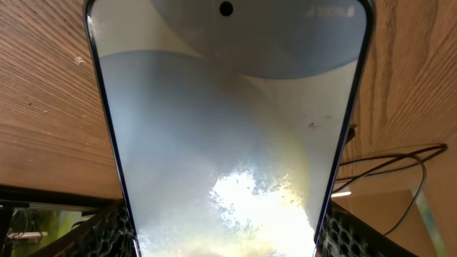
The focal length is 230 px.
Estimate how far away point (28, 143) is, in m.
0.209
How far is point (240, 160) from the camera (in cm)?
7.7
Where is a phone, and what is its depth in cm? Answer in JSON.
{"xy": [229, 75], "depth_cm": 6.6}
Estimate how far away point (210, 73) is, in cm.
6.6
